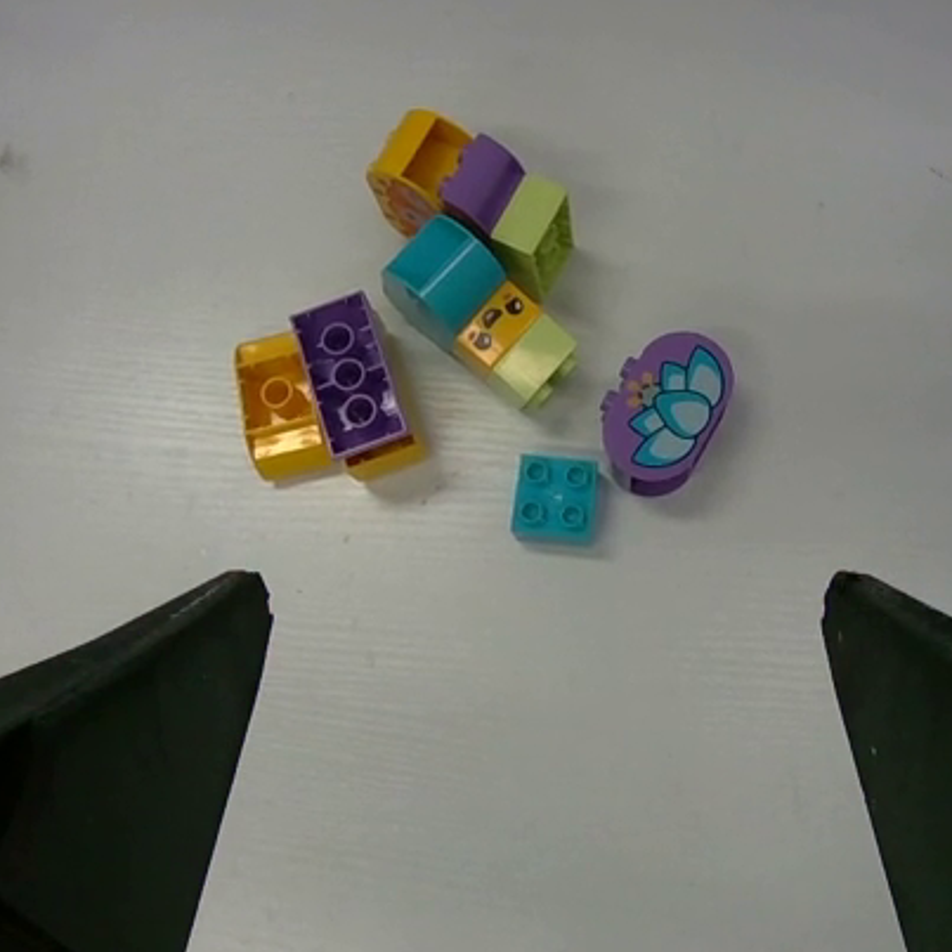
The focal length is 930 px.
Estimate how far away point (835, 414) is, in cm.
38.4
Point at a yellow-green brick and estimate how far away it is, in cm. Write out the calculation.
Position in the image: (535, 235)
Edge pixels: (511, 277), (564, 188)
Size in the image = √((564 - 511)² + (277 - 188)²) = 104 px
True size ≈ 4.2 cm
Depth = focal length · true size / size in the image = 930 · 4.2 / 104 = 37.6 cm
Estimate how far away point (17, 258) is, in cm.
43.6
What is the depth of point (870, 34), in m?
0.43
